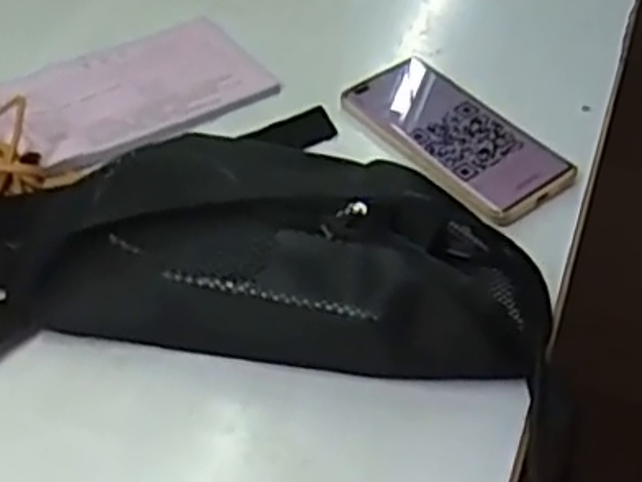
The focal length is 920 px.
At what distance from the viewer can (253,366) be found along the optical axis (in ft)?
1.651

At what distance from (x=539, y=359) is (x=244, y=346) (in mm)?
157

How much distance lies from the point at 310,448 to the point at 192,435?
0.200 feet

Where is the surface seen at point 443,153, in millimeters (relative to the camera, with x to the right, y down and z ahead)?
(83, -59, 615)

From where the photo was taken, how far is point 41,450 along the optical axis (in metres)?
0.474

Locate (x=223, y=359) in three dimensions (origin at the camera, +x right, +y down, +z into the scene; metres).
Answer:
(-0.051, 0.064, 0.506)

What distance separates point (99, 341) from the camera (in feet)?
1.686

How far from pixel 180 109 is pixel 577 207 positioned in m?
0.279

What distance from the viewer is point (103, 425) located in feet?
1.587

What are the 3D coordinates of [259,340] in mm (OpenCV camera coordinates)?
(-31, 52, 494)

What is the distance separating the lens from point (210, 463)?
470 millimetres

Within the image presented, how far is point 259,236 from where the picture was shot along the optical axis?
0.491 m

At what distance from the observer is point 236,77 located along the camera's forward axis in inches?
26.54

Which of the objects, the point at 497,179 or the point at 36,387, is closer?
the point at 36,387

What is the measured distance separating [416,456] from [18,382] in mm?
211

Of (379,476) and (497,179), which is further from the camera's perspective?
(497,179)

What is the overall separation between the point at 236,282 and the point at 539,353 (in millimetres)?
162

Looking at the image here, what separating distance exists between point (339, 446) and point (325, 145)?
0.244 m

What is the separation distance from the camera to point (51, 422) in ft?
1.586

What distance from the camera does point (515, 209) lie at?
0.574 metres
